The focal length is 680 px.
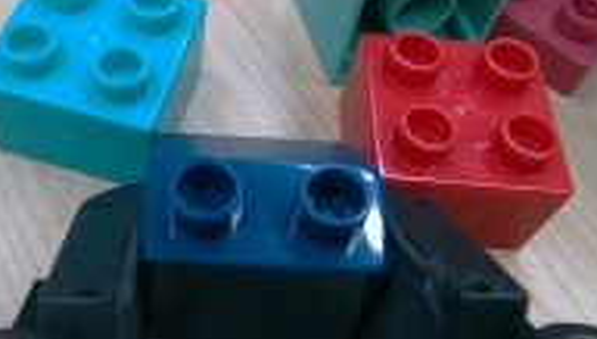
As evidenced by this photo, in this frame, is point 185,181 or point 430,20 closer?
point 185,181

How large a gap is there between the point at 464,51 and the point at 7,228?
3.43 inches

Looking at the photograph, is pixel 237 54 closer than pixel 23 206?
No

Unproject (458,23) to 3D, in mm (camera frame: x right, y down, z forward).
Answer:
(32, -29, 144)

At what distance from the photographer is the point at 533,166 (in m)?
0.111

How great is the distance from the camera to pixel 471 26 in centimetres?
14.3

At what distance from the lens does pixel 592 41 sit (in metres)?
0.147

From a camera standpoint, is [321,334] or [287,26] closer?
[321,334]

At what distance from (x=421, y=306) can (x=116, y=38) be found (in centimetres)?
6.9

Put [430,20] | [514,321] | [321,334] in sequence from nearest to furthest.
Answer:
1. [514,321]
2. [321,334]
3. [430,20]

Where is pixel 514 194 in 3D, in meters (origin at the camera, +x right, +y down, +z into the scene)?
(0.033, 0.004, 0.112)

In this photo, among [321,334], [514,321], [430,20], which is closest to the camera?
[514,321]

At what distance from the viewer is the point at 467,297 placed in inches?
2.70

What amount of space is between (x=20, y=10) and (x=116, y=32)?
0.017 meters

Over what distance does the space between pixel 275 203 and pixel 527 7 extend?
0.092 metres

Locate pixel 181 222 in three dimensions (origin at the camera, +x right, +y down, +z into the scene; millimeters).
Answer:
(-14, 6, 77)

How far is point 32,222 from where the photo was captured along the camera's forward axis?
0.112 m

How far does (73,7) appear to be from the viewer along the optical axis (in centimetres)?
11.4

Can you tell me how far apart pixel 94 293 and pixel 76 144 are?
53mm

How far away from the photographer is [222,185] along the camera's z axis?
0.264ft

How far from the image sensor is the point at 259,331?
0.099 meters

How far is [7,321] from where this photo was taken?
0.102 metres

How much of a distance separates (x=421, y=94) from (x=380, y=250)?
0.047m
